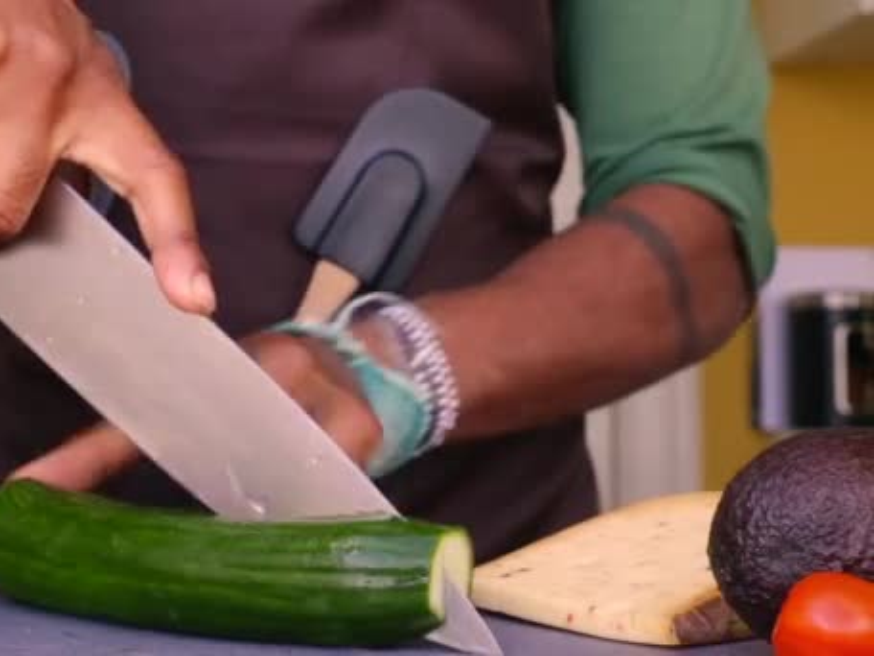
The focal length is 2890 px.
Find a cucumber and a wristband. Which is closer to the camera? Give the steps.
Cucumber: pixel (217, 568), depth ≈ 108.5 cm
Wristband: pixel (395, 390), depth ≈ 121.5 cm
Comparison: 108.5 < 121.5
Answer: cucumber
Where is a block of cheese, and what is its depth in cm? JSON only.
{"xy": [620, 576], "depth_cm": 117.6}
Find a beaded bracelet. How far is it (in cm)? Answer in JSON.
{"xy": [414, 355], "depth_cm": 124.1}
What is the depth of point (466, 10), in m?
1.370
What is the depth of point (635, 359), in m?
1.339
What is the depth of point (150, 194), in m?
1.120
